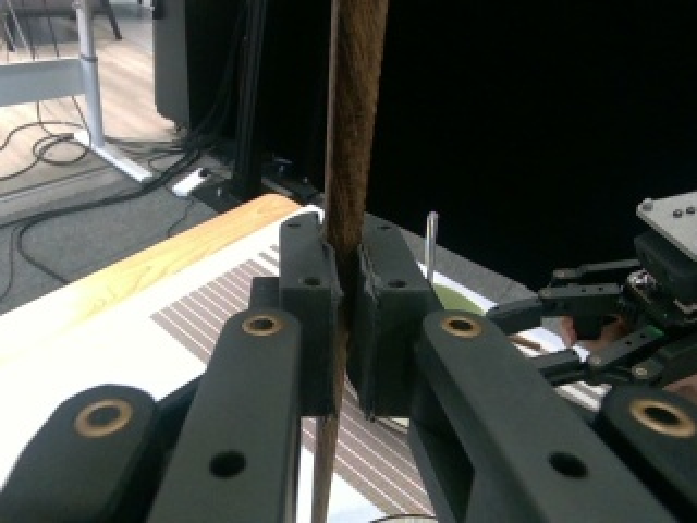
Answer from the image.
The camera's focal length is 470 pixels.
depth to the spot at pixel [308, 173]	1.8 meters.
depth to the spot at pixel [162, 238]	1.6 meters.
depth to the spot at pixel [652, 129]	1.1 meters.
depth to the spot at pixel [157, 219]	1.7 meters.
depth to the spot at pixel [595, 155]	1.2 meters.
